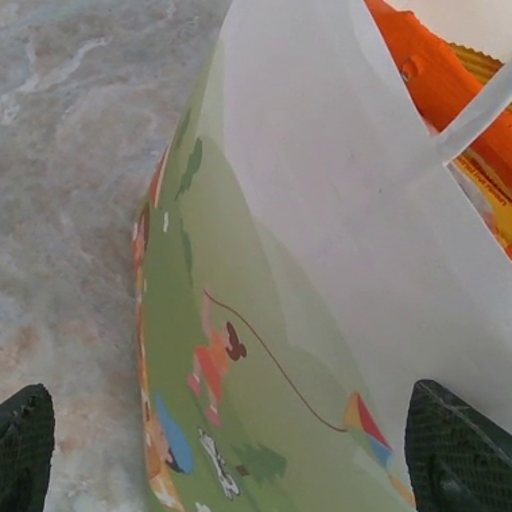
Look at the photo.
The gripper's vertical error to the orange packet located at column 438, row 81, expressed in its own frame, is 0.042m up.
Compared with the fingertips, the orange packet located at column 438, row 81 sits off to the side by 0.059m to the right.
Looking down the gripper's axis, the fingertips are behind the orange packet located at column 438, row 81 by 0.081m.
